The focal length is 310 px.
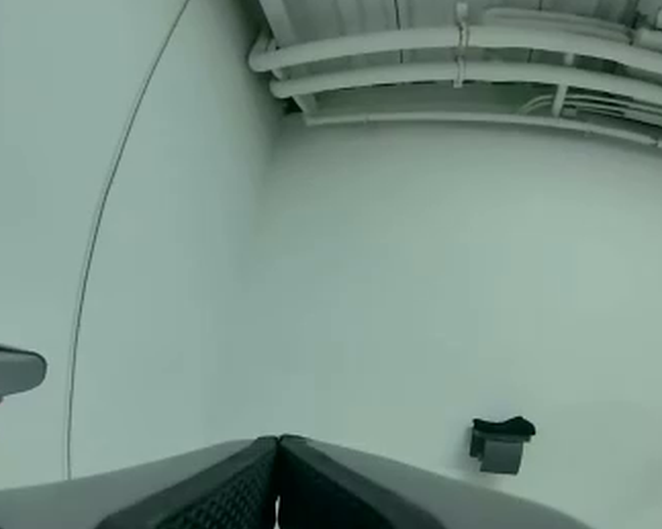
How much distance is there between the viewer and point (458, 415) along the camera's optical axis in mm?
1041

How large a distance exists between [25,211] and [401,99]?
197.0 centimetres

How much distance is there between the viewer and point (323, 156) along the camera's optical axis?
1.692 metres

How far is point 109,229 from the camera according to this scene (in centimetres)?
68.9

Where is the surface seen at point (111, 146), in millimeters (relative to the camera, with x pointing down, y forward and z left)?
(-333, 681, 580)

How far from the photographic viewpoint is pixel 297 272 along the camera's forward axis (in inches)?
54.96

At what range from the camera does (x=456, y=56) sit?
1304mm

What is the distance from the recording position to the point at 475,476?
934mm

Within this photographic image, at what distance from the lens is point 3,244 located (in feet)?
1.359

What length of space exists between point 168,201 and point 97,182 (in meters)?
0.283

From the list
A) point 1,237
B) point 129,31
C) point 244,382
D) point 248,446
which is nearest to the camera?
point 248,446

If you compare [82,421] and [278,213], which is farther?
[278,213]

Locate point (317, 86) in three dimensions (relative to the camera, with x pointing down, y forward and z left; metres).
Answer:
(-0.902, 1.463, 0.047)

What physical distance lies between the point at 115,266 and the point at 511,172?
173.3 centimetres

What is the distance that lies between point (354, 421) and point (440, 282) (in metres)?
0.653

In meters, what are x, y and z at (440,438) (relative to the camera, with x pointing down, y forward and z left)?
(0.617, 1.015, -0.411)

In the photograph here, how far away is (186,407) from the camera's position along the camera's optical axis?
1017mm

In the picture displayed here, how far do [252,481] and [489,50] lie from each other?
1.988 m

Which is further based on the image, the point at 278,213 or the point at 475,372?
the point at 278,213

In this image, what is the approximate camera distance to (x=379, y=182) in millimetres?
1550

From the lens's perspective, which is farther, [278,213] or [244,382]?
[278,213]

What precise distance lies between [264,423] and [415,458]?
1.938 ft

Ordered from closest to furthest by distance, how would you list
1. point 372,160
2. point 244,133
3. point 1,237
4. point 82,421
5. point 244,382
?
point 1,237
point 82,421
point 244,382
point 244,133
point 372,160
